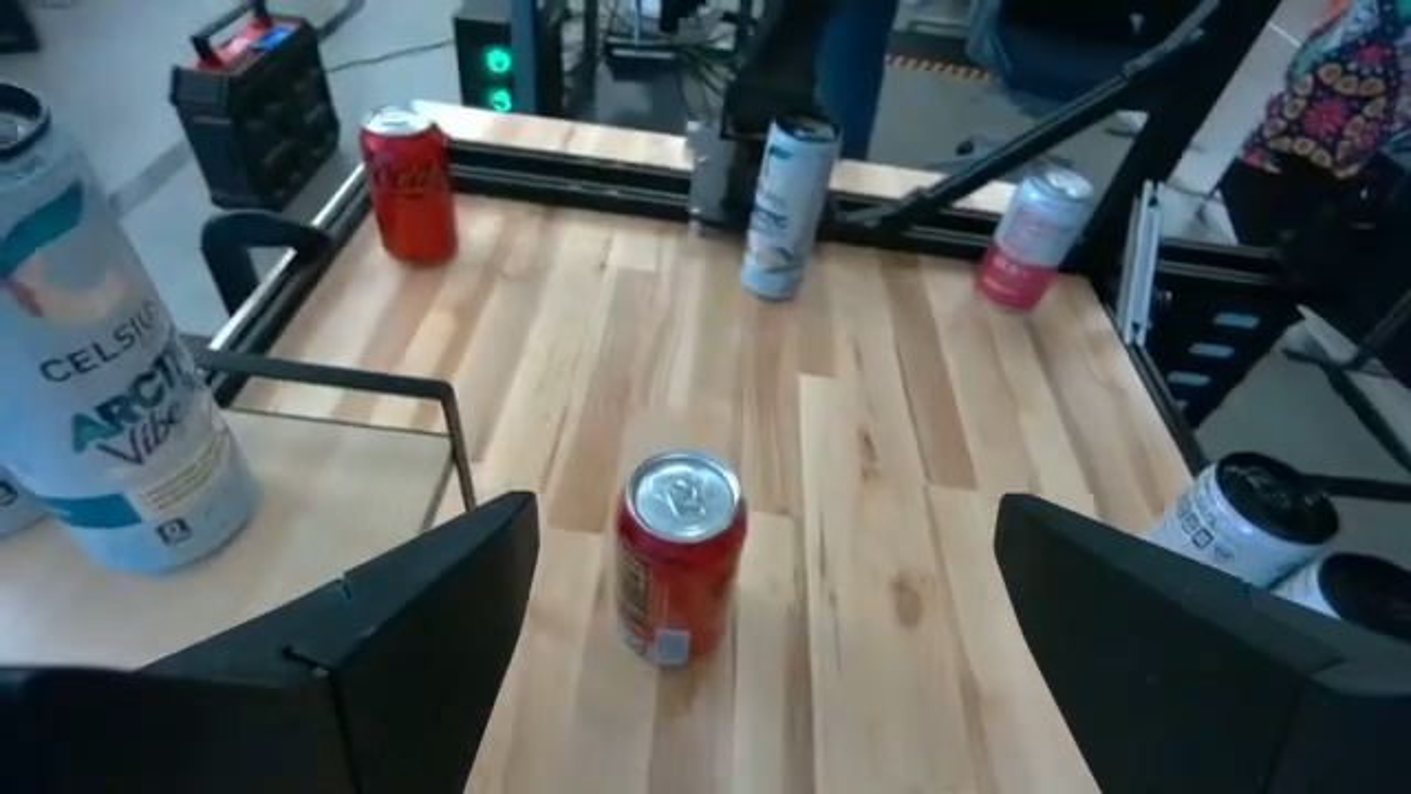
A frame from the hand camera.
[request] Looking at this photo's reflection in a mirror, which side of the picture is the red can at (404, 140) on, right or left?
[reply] Right.
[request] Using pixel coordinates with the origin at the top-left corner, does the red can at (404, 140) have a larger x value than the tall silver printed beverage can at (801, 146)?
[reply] No.
